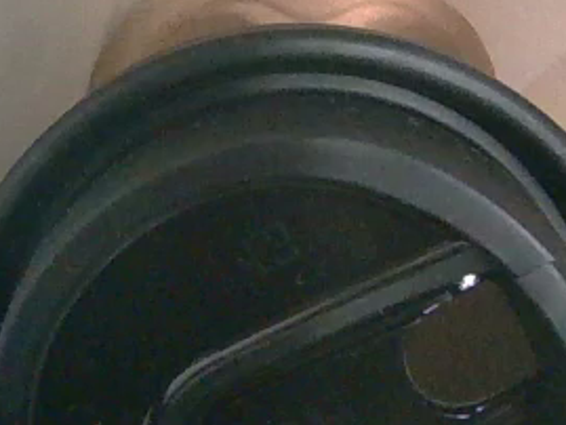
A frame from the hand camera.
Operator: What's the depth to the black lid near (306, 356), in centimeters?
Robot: 9.0 cm
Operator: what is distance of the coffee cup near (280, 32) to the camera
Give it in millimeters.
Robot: 94 mm
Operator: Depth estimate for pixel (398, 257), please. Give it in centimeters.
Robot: 8.8 cm
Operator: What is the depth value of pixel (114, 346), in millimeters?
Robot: 90 mm
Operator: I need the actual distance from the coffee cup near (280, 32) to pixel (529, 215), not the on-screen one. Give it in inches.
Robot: 1.3 in
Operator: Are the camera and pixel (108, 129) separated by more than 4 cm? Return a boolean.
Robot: true
